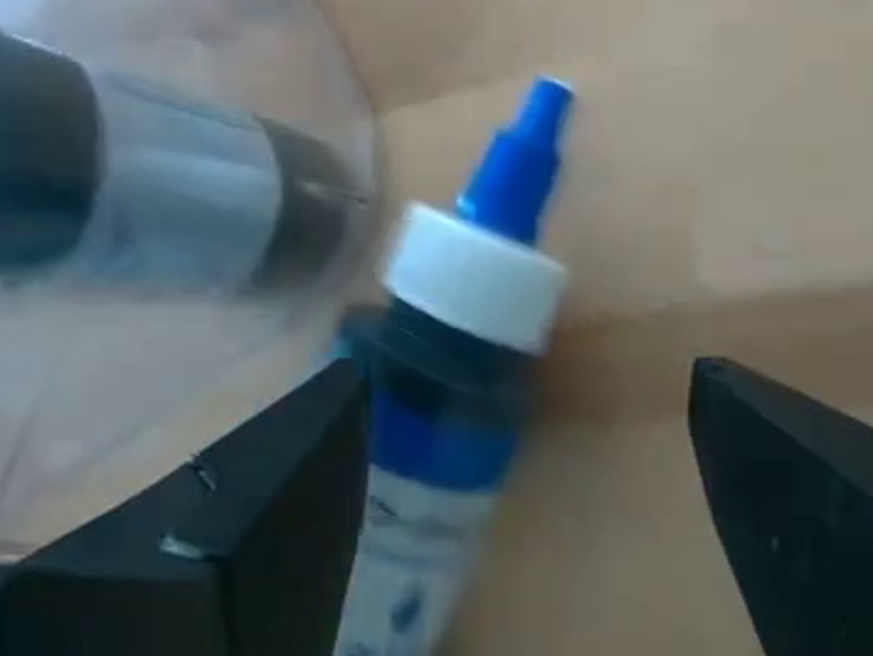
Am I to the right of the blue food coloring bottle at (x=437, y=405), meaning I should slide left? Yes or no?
Yes
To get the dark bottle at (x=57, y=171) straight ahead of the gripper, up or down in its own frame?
up
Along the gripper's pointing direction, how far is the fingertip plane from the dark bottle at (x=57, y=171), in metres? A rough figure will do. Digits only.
0.01
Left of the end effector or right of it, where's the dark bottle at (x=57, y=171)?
left
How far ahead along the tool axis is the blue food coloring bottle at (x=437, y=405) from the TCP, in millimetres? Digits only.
9
